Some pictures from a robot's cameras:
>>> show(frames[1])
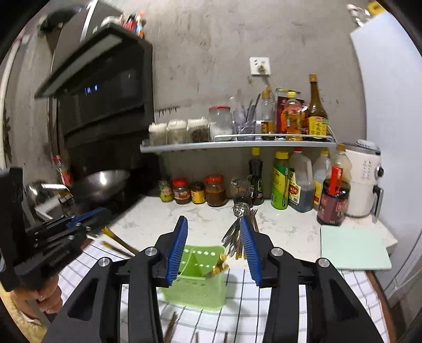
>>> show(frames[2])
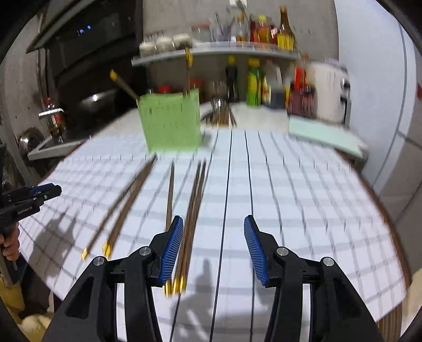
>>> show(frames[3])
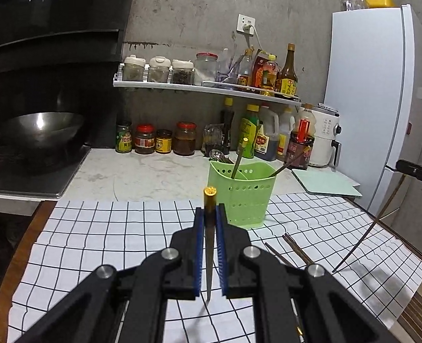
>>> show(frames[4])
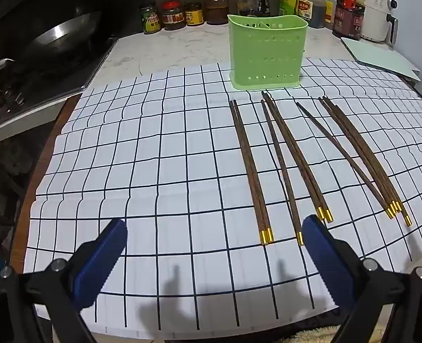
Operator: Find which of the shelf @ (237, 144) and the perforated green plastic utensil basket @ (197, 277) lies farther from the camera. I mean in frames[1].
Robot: The shelf
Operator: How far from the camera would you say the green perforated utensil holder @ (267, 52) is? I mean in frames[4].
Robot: ~33 cm
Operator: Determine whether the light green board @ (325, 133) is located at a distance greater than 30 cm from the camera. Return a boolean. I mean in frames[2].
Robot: True
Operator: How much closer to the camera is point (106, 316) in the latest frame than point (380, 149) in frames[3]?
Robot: 53 cm
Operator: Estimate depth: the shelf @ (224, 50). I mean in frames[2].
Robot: ~52 cm
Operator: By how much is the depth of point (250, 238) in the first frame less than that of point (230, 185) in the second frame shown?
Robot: 18 cm
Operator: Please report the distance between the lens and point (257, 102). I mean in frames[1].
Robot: ~55 cm
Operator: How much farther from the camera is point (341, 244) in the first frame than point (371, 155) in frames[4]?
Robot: 9 cm
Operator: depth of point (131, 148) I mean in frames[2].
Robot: ~41 cm
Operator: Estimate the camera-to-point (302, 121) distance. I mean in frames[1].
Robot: ~52 cm
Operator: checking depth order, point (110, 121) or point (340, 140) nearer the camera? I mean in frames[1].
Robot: Point (340, 140)
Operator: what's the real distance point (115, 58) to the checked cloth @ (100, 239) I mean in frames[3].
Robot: ~65 cm
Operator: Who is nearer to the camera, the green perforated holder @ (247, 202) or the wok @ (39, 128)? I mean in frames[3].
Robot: The green perforated holder
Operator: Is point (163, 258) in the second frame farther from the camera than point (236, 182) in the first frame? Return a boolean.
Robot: False
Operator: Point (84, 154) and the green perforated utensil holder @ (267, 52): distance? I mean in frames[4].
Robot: ~36 cm
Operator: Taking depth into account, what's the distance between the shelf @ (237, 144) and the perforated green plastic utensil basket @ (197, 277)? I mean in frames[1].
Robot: ~45 cm
